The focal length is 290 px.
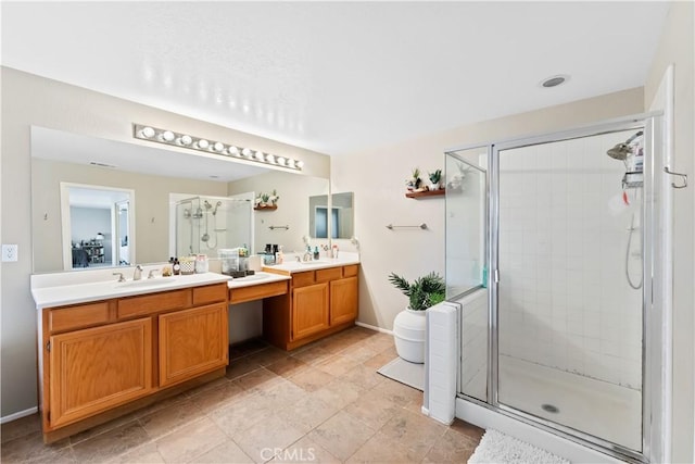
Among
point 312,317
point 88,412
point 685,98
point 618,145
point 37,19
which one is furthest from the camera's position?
point 312,317

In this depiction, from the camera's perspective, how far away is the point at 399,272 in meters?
3.36

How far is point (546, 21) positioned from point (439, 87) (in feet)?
2.48

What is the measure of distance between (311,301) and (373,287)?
2.81 feet

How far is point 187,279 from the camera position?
2316 mm

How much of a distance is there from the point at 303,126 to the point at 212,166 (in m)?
0.97

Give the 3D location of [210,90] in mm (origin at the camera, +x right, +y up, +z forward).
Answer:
(-1007, 1035, 2107)

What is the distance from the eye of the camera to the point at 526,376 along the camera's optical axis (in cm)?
243

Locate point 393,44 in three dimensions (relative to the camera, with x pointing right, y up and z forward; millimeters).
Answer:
(256, 1042, 1595)

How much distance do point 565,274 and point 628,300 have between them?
1.40ft

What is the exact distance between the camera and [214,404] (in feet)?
6.81

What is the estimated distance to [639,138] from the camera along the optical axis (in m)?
1.63

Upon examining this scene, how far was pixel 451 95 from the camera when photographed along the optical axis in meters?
2.23

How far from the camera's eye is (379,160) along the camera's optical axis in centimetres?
353

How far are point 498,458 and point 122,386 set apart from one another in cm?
232

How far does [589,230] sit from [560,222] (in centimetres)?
20

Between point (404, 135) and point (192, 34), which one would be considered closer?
point (192, 34)

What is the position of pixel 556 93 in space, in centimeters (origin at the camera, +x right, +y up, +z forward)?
(160, 106, 220)

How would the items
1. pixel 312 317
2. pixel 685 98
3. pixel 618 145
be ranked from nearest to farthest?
1. pixel 685 98
2. pixel 618 145
3. pixel 312 317

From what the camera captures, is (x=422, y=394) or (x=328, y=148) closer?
(x=422, y=394)

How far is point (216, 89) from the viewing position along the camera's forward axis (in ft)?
6.86

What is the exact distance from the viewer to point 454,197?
2332 millimetres

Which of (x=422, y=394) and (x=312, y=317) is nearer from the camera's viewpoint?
(x=422, y=394)
